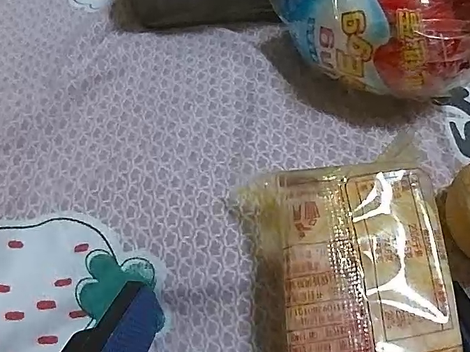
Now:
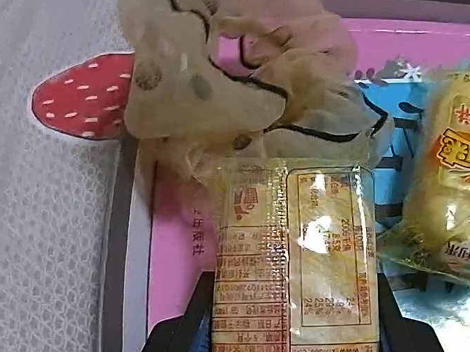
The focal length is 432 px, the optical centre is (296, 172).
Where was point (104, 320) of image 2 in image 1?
out of view
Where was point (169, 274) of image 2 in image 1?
out of view
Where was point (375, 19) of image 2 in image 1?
out of view
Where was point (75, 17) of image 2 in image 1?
out of view
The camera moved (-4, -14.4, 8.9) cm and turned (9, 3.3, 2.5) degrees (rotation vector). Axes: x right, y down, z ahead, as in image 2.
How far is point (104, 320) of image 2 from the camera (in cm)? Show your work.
In image 1: out of view, so can't triangulate
Depth ≈ 9.8 cm
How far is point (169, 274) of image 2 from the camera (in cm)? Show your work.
In image 1: out of view, so can't triangulate
Depth ≈ 13.2 cm
